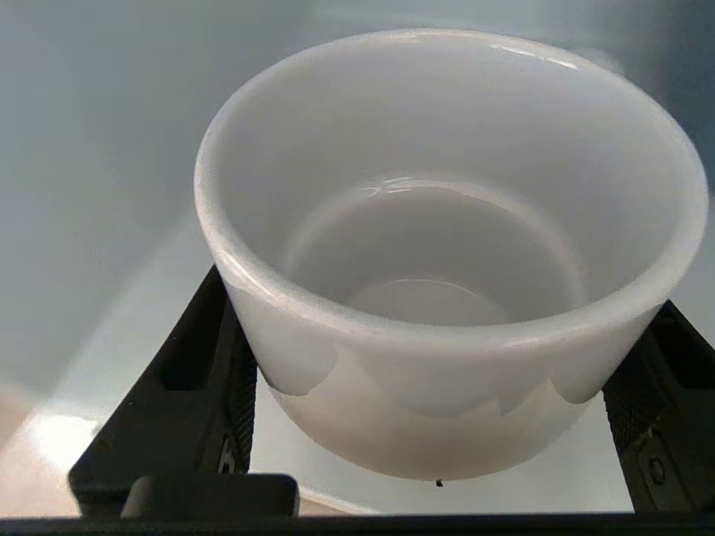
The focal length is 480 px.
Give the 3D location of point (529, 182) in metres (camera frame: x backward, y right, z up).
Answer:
(-0.109, 0.040, 0.020)

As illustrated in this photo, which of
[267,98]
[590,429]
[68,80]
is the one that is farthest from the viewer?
[68,80]

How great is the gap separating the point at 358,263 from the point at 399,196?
2.0 centimetres

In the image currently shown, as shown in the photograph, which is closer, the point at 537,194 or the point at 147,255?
the point at 537,194

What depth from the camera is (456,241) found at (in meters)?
0.121

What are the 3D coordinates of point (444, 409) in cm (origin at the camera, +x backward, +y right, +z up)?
(-6.4, 1.2, -1.9)

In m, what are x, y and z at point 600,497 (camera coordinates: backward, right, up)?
(-0.124, 0.065, -0.061)

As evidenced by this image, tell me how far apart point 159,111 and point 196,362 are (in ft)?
0.576

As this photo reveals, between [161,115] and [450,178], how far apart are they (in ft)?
0.533

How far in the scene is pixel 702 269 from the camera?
0.148 meters

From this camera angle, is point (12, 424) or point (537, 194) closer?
point (537, 194)

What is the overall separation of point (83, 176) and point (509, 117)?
6.99 inches

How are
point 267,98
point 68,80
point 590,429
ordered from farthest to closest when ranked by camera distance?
point 68,80 > point 590,429 > point 267,98

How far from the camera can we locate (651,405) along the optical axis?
0.073m

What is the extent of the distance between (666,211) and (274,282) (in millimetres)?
60

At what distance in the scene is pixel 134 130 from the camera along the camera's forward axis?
0.718 feet

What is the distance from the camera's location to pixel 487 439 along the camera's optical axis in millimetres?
72

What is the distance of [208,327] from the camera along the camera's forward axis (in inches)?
3.52

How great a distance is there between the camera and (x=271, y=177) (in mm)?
99

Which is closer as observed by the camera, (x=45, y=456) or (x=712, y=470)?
(x=712, y=470)

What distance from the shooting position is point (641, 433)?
0.248 feet

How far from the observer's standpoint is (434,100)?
0.345 ft

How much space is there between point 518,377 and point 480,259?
6.3 centimetres
